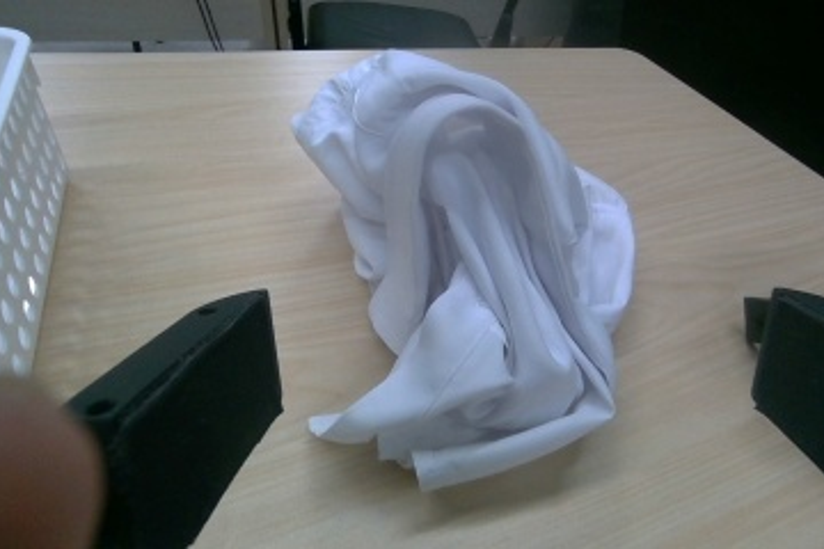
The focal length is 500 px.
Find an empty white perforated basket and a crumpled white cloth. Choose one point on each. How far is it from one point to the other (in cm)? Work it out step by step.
Empty white perforated basket: at (17, 207), depth ≈ 19.4 cm
Crumpled white cloth: at (486, 264), depth ≈ 17.7 cm
Offset across the image ≈ 18.6 cm
Depth offset = 19.4 - 17.7 = 1.7 cm
Distance = √(offset across the image² + depth offset²) = √(18.6² + 1.7²) = 18.7 cm
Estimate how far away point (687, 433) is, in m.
0.222
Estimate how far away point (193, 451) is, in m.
0.067
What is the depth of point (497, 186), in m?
0.182
